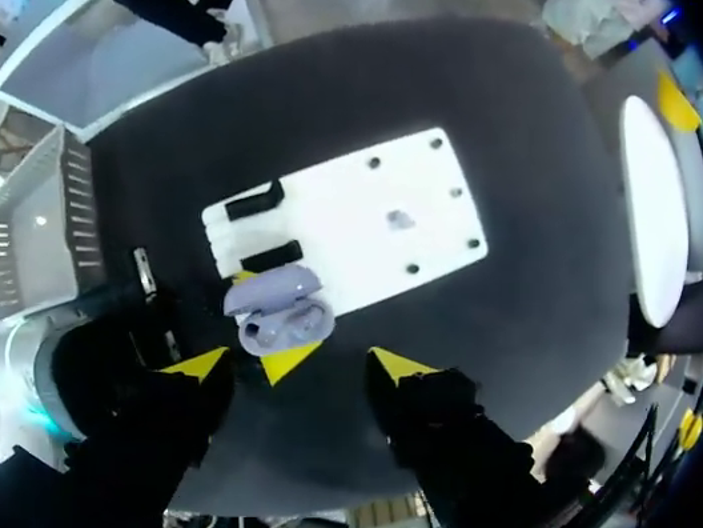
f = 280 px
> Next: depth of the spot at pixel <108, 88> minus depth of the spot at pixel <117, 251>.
542 mm
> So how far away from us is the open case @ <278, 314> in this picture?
131 mm
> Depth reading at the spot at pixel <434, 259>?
299 mm
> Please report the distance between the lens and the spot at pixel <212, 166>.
279 mm
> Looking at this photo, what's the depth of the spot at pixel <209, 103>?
274 mm
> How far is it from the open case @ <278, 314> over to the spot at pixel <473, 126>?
321 mm
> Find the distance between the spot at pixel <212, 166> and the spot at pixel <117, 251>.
172 mm
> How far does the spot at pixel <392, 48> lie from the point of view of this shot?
288 mm
